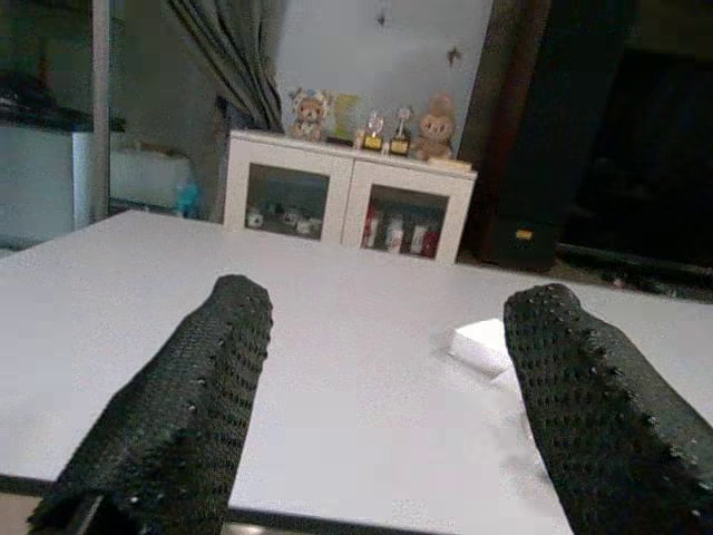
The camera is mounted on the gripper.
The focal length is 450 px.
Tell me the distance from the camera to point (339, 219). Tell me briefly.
Around 52.7 in.
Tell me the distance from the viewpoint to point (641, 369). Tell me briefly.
Looks like 2.7 in.
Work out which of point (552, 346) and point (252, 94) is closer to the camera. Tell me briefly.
Looks like point (552, 346).
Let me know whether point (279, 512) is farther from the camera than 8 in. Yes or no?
Yes
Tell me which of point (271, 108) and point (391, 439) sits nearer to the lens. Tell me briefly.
Looks like point (391, 439).
